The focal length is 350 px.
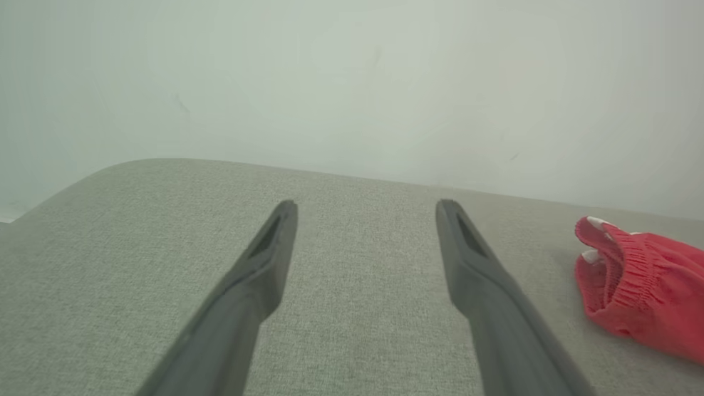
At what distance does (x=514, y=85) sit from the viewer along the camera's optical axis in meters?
0.556

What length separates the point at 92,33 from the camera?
554mm

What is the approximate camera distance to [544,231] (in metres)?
0.368

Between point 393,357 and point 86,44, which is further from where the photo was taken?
point 86,44

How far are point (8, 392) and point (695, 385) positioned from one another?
1.401 ft

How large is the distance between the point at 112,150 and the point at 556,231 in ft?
2.389

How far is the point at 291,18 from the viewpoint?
0.532 metres

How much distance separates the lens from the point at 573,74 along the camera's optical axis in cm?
54.4

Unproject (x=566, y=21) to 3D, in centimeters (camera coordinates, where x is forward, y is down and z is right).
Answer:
(51.1, -27.3, 33.0)

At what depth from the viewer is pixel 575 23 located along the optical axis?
511 mm

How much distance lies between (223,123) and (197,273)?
40.1 cm

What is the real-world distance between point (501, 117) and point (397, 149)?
184 mm

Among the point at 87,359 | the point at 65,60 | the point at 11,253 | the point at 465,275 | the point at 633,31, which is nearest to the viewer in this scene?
the point at 465,275

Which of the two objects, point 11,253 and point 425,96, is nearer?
point 11,253

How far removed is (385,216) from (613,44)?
1.598 ft

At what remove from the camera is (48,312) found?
22.9 centimetres

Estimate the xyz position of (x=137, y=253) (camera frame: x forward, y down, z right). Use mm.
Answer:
(284, 45, -176)

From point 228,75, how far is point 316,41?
0.157m

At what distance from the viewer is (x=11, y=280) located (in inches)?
9.97

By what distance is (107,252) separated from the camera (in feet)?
0.934

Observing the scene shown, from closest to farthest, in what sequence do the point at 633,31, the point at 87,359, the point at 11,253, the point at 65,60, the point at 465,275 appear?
the point at 465,275 < the point at 87,359 < the point at 11,253 < the point at 633,31 < the point at 65,60

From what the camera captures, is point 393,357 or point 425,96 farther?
point 425,96

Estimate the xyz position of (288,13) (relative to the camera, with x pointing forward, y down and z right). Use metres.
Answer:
(0.530, -0.282, -0.097)
